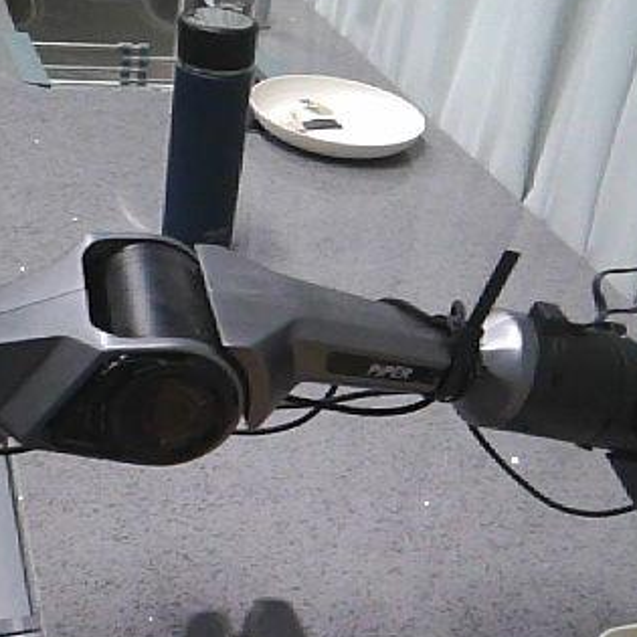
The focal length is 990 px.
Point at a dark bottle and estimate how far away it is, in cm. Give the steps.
Location: (213, 35)
Opposite edges: (170, 123), (245, 129)
Apparent size = sqrt((245 - 170)^2 + (129 - 123)^2) = 75 px
True size: about 6.7 cm
Depth = focal length * true size / apparent size = 990 * 6.7 / 75 = 88.4 cm
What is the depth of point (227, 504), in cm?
68.9
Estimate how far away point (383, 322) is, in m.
0.43
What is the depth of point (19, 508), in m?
0.66
